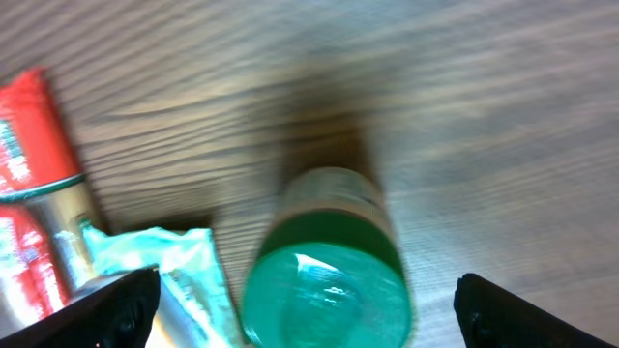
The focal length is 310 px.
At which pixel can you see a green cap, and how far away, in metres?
(327, 280), 0.098 metres

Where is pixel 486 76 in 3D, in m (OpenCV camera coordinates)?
(0.091, -0.049, 0.158)

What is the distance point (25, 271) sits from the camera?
0.593 ft

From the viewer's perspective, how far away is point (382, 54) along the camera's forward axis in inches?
6.31

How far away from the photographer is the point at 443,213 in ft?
0.60

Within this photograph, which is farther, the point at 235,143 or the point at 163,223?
the point at 163,223

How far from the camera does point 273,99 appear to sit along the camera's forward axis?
0.17 metres

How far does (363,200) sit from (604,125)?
0.442ft

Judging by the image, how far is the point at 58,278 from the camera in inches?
7.31

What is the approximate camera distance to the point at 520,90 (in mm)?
158

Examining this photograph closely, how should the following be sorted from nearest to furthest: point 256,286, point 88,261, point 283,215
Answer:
point 256,286 < point 283,215 < point 88,261

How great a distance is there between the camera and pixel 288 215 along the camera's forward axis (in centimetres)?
12.3

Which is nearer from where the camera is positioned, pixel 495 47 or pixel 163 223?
pixel 495 47

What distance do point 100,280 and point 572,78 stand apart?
274 millimetres

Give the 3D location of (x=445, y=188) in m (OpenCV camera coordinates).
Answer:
(0.079, 0.009, 0.179)

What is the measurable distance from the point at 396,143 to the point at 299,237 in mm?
96

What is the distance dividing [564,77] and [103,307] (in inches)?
8.20

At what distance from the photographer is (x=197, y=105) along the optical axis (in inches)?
7.10
